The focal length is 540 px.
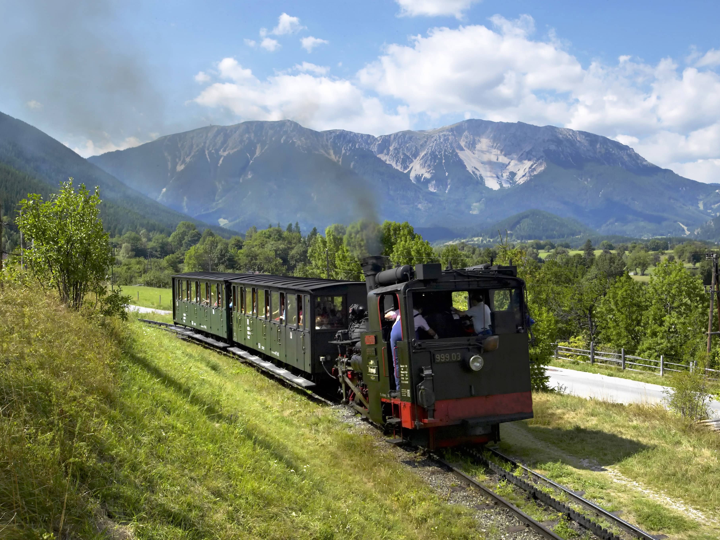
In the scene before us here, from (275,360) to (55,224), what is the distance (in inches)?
368

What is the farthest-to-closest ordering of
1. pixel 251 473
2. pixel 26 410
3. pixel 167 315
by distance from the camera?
1. pixel 167 315
2. pixel 251 473
3. pixel 26 410

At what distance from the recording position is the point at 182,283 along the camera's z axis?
2814 centimetres

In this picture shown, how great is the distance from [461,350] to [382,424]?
233cm

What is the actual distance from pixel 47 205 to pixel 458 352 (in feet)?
27.1

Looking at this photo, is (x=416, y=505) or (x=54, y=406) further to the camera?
(x=416, y=505)

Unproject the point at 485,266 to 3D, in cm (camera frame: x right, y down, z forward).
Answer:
(226, -6, 967)

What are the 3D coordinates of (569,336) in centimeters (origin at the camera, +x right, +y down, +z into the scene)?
(2280, 720, 5856)

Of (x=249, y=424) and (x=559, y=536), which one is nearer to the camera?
(x=559, y=536)

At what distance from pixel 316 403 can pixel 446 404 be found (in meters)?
5.78

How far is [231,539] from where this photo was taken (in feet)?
16.4

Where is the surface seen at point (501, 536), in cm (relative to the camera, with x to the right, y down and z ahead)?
(169, 318, 641)

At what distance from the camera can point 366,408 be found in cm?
1151

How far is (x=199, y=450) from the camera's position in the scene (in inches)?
251

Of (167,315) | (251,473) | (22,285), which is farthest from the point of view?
(167,315)

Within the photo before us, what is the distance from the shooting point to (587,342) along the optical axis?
47387mm

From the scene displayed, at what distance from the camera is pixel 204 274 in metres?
26.9

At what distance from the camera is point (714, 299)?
1526 inches

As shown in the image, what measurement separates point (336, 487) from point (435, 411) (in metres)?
2.19

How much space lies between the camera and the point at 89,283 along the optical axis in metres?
11.3

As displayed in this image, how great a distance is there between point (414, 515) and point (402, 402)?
92.0 inches

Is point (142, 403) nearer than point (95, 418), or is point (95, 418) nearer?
point (95, 418)

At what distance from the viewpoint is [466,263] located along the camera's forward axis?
65.5m
